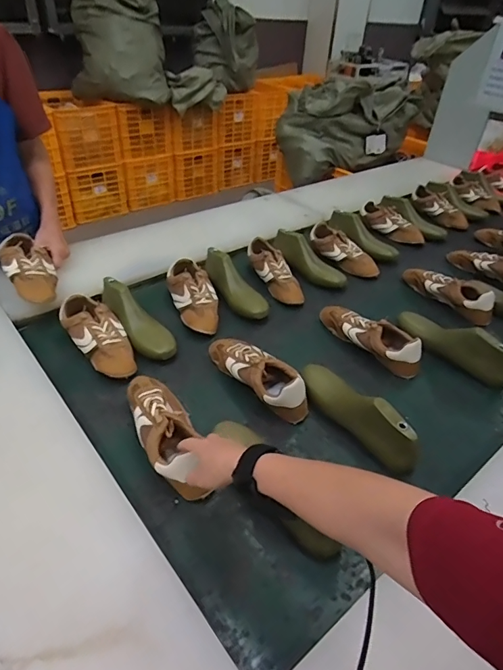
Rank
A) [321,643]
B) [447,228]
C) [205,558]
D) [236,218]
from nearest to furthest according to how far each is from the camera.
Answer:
[321,643], [205,558], [236,218], [447,228]

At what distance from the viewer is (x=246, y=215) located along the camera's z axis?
1348 millimetres

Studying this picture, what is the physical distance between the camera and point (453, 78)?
1957mm

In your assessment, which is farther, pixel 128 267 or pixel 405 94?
pixel 405 94

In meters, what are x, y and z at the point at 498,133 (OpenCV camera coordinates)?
(1.131, -0.923, 1.964)

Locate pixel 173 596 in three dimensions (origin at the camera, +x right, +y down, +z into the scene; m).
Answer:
(-0.094, 0.316, 0.518)

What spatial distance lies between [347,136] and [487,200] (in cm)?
68.0

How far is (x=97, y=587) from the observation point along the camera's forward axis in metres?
0.521

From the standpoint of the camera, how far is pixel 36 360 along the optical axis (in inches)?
31.83

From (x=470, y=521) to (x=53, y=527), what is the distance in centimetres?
51.9

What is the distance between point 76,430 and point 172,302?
44.1cm

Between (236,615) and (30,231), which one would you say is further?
(30,231)

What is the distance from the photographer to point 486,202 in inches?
69.79

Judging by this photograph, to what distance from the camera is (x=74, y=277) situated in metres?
1.073

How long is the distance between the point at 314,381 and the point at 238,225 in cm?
62.9

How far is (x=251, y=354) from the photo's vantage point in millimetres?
844

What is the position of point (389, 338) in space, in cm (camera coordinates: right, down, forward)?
(31.3, 0.8, 97.1)

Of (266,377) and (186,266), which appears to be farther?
(186,266)

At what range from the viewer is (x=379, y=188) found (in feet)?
5.268

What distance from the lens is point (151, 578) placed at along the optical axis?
53.2 centimetres

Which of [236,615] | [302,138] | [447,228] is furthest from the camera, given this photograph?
[302,138]

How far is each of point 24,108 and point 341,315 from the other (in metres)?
0.898

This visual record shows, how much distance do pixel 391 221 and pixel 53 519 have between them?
133.3 centimetres
